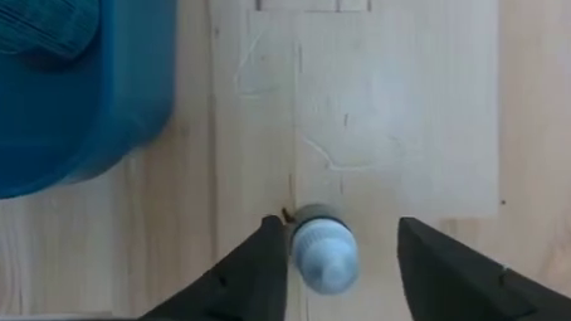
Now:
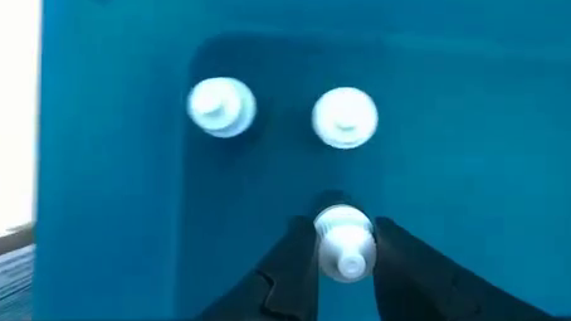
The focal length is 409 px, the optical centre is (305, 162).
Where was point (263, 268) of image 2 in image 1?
on the gripper
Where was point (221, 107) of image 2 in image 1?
out of view
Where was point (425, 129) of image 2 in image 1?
out of view
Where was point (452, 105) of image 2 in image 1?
out of view
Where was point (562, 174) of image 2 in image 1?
out of view
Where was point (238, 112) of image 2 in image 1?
out of view
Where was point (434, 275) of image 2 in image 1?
on the gripper
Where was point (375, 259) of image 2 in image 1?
on the gripper
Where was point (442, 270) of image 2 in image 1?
on the gripper
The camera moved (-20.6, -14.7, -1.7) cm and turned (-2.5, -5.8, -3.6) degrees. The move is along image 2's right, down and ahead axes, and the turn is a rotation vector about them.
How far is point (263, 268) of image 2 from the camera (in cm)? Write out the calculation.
Match in image 1: it moves with the camera, so can't triangulate
Estimated depth ≈ 7.5 cm
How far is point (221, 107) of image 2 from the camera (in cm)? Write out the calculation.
Match in image 1: out of view, so can't triangulate
Estimated depth ≈ 10.8 cm
